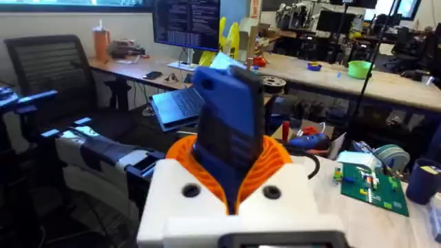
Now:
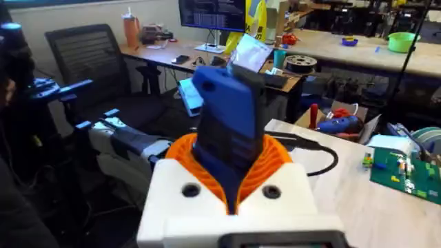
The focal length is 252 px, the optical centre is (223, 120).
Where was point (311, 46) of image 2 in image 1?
[280, 69]
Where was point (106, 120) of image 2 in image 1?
[76, 128]
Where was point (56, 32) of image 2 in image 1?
[18, 40]
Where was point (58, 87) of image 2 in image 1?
[17, 97]
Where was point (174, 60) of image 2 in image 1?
[146, 75]
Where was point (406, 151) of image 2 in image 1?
[371, 166]
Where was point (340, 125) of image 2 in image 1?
[310, 141]
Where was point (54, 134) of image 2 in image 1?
[8, 149]
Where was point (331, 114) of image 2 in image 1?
[301, 131]
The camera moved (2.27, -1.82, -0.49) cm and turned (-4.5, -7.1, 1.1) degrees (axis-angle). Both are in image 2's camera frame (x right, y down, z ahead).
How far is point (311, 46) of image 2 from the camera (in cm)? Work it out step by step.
Same point in image 1: (280, 69)
Lens distortion: small
Corrected for the turn = (280, 69) rotated by (4.5, 7.1, -1.1) degrees = (314, 44)
Shift in x = 314 - 311 = 3 px, too small to triangulate
Depth: about 220.0 cm
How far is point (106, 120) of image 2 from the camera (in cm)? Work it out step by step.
Same point in image 1: (76, 128)
Lens distortion: small
Corrected for the turn = (76, 128) rotated by (4.5, 7.1, -1.1) degrees = (115, 111)
Shift in x = 115 - 106 = 9 px, too small to triangulate
Depth: about 51.1 cm
